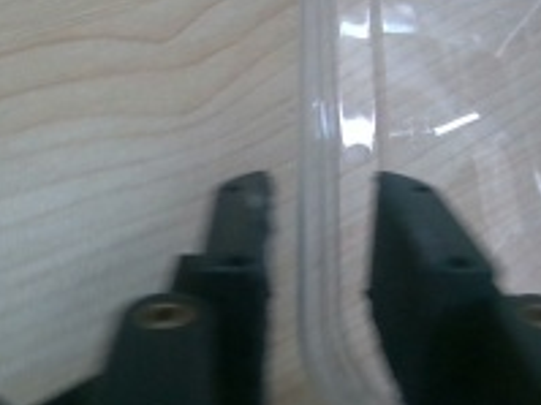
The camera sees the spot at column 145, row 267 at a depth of 15 cm.
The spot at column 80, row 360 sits 14 cm from the camera.
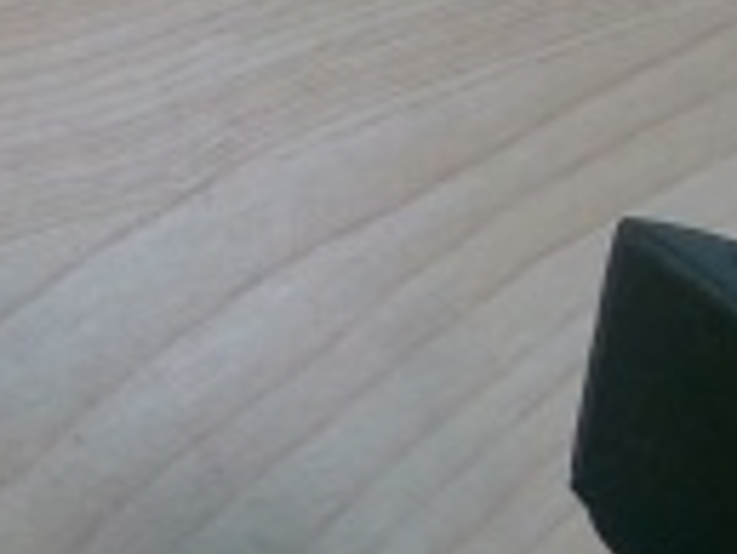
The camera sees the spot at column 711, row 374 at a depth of 9 cm.
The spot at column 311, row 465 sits 13 cm from the camera.
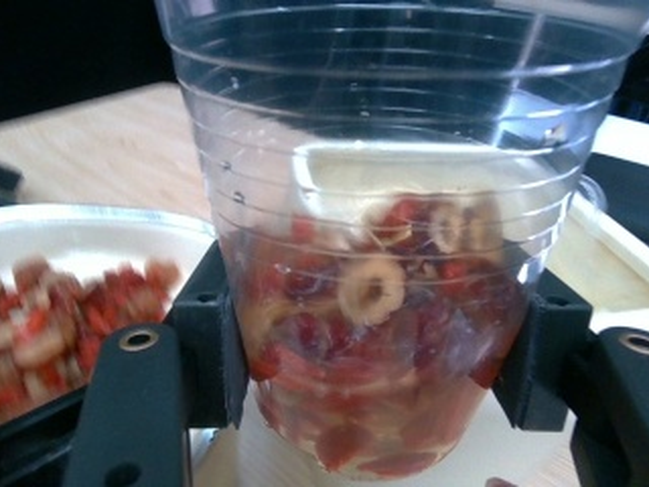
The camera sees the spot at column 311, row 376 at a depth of 7 cm.
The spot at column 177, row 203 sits 45 cm from the camera.
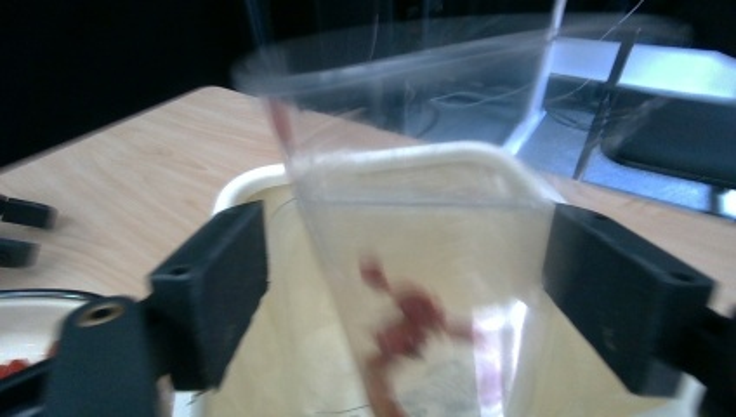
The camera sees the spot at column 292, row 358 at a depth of 25 cm.
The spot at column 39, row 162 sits 51 cm from the camera.
